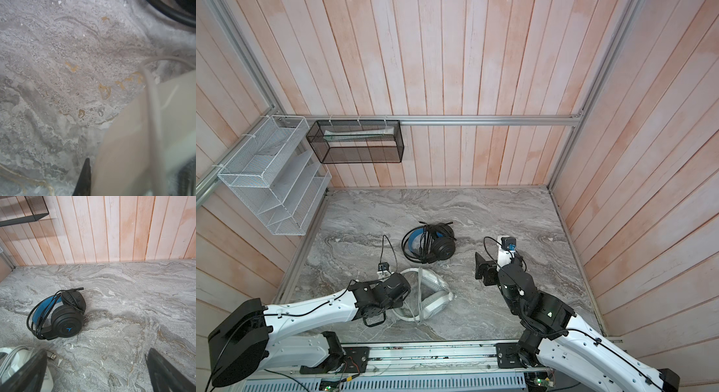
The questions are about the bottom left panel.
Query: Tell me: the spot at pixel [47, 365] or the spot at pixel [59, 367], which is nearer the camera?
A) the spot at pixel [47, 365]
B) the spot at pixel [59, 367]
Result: A)
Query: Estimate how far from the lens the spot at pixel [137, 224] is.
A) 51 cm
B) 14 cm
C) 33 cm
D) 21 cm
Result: A)
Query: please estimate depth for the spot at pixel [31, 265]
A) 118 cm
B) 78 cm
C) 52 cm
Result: B)
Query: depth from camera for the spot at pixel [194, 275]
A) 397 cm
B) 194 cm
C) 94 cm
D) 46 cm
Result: D)
